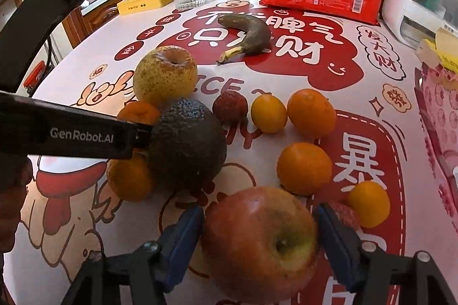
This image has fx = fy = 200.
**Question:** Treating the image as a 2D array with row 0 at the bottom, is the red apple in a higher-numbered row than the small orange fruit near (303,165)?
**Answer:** No

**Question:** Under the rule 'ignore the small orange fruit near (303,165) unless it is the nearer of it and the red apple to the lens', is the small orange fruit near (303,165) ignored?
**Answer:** Yes

